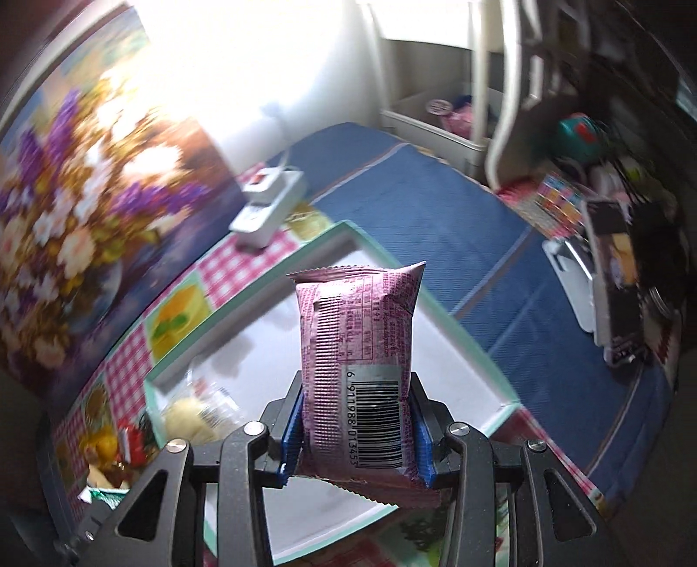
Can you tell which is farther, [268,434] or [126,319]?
[126,319]

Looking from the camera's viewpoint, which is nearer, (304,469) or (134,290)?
(304,469)

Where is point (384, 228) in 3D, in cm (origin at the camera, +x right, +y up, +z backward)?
(3.5, 8.6, -28.3)

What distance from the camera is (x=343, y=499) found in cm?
17.6

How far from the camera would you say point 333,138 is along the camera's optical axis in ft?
1.292

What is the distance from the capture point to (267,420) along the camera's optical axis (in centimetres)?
8.4

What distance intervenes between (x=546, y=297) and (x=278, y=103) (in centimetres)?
34.7

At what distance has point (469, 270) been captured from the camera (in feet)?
0.800

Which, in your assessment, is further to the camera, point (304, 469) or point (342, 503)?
point (342, 503)

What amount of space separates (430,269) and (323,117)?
1.232 ft

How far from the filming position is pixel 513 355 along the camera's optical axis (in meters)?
0.201

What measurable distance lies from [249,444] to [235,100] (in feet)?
1.527

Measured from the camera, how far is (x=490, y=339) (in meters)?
0.211

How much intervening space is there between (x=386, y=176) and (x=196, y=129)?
254 millimetres

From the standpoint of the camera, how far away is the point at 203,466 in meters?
0.062

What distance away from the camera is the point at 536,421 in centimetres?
17.2

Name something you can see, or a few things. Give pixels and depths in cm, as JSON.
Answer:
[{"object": "pink snack packet", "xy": [357, 349], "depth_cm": 9.0}, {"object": "tray", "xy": [501, 388], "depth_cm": 17.7}]

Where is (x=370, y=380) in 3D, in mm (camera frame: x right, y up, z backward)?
(6, -25, -87)
